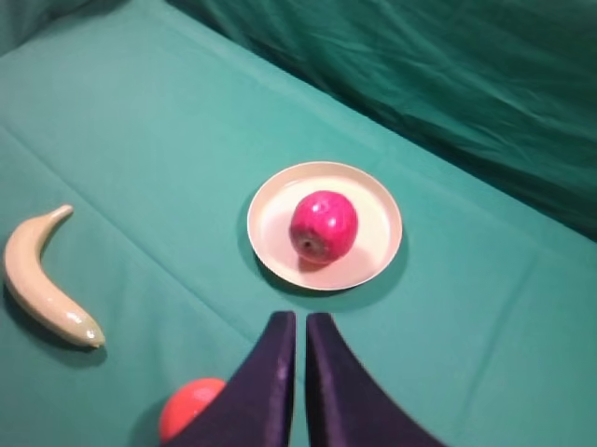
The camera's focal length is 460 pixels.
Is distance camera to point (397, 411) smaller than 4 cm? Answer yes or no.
No
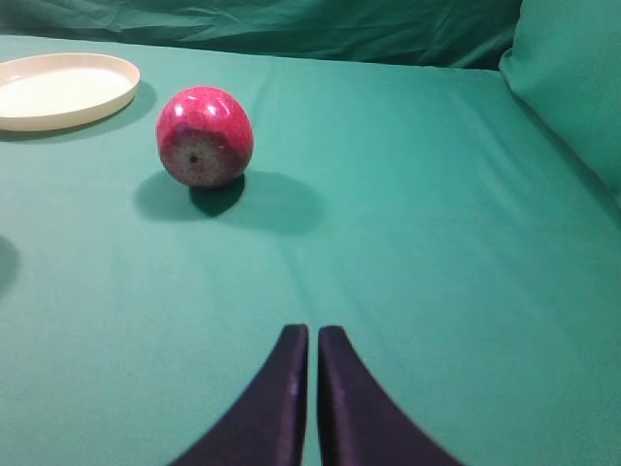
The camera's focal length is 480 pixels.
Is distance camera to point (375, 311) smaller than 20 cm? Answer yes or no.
No
